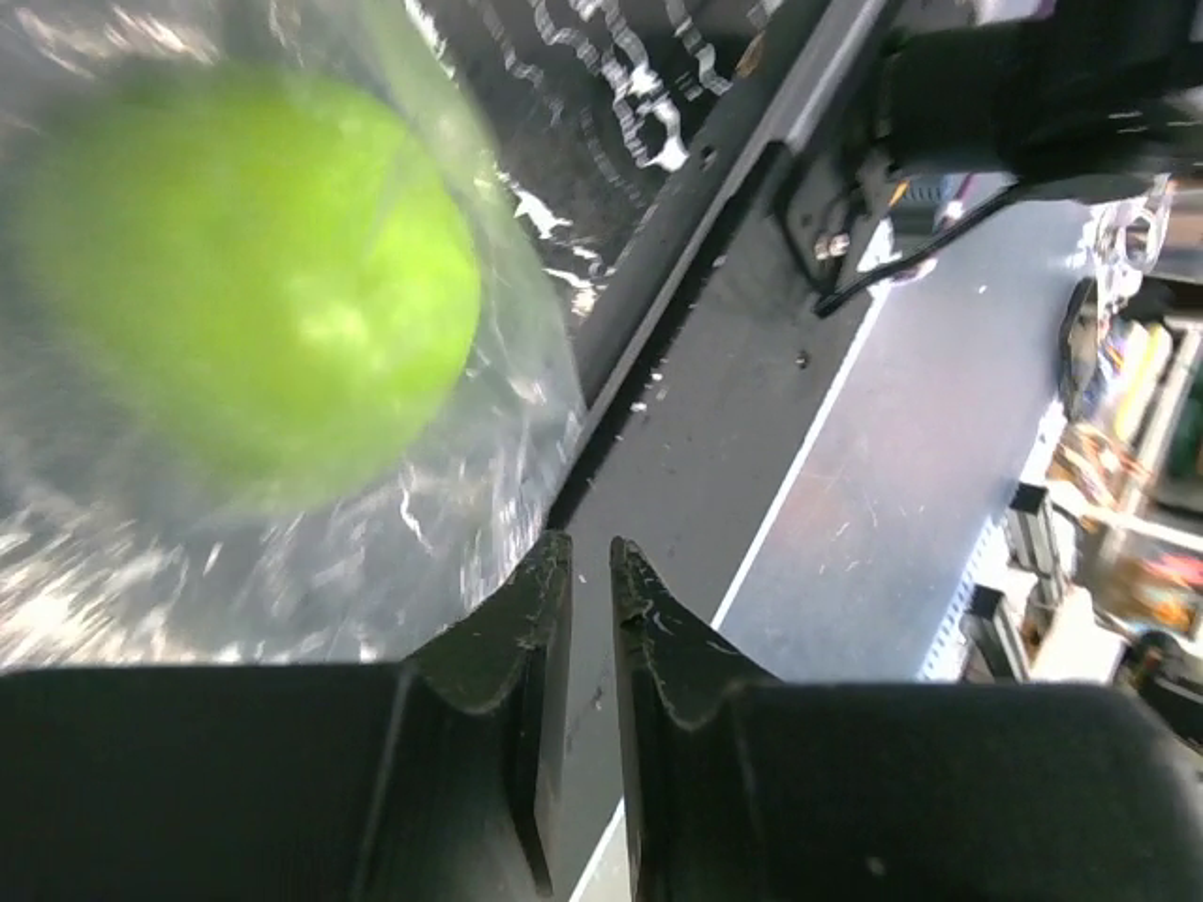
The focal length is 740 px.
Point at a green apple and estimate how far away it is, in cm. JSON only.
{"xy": [245, 239], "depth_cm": 16.8}
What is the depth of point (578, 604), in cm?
28.8
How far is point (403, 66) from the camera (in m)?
0.194
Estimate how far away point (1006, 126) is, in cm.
30.1
